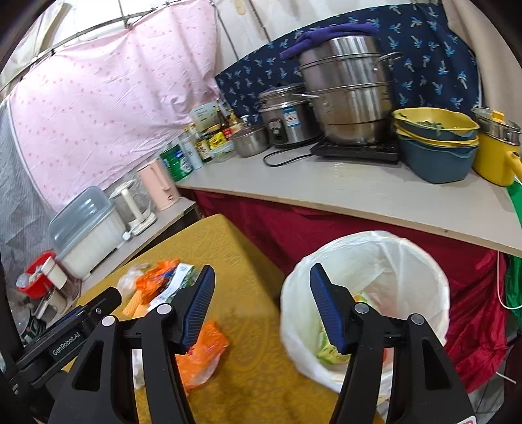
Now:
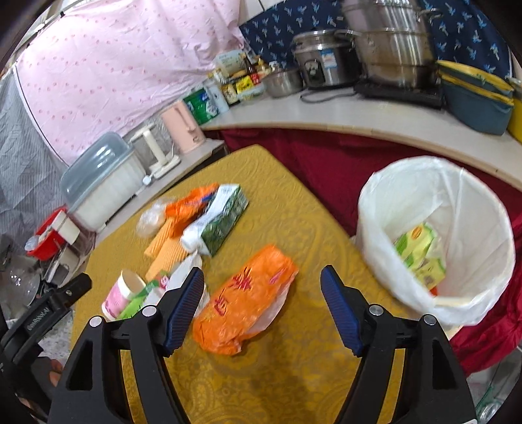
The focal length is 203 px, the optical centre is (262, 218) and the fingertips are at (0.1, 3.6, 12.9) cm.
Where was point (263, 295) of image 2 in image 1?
[201, 360]
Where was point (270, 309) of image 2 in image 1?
[206, 370]
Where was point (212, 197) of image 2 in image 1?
[172, 274]
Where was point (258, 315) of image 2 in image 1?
[197, 374]
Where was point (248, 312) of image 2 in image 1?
[190, 371]
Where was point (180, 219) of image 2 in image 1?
[147, 293]
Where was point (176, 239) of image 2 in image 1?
[146, 306]
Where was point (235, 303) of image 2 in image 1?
[182, 363]
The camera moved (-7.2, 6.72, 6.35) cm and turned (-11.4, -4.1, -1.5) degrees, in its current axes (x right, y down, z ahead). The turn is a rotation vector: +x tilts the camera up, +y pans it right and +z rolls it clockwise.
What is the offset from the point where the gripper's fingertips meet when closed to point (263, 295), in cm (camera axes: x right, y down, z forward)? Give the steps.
Match in image 1: (201, 360)
Lens distortion: too large to triangulate
Depth: about 19.2 cm
Right of the camera: about 0.1 cm
Down from the camera: about 7.7 cm
From the fingertips = (right, down, depth) - fingertips = (0.1, 7.7, 19.2) - (0.1, 3.6, 12.9) = (0.0, 4.1, 6.3) cm
Between the fingers? no
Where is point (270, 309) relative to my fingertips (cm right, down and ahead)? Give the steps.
Match in image 1: (206, 370)
Lens distortion: too large to triangulate
Depth: about 18.6 cm
Right of the camera: about 0.8 cm
Down from the camera: about 9.0 cm
From the fingertips = (right, down, depth) - fingertips = (0.8, 9.0, 18.6) - (0.1, 3.6, 12.9) = (0.7, 5.4, 5.7) cm
Between the fingers? no
